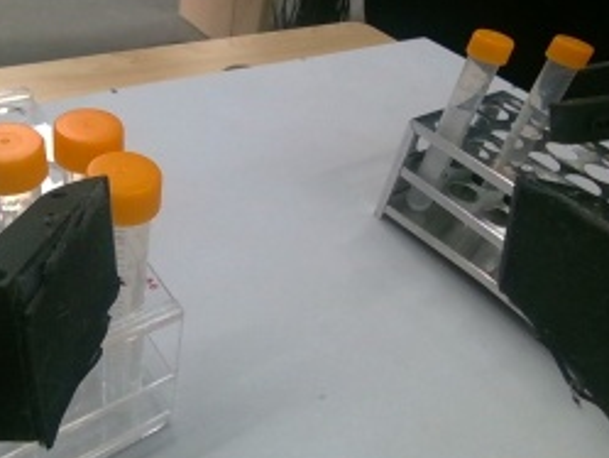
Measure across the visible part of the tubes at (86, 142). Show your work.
Real size ≈ 2.0 cm
Endpoints: (55, 142), (123, 142)
Size in the image = 123 − 55 = 68 px
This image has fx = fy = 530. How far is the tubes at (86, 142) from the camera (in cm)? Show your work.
Distance = focal length × real size ÷ size in the image = 530 × 2.0 ÷ 68 = 15.6 cm
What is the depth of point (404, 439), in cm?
23.0
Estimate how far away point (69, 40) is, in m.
2.002
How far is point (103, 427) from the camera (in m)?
0.204
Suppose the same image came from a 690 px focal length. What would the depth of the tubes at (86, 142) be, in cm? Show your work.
Distance = focal length × real size ÷ size in the image = 690 × 2.0 ÷ 68 = 20.3 cm
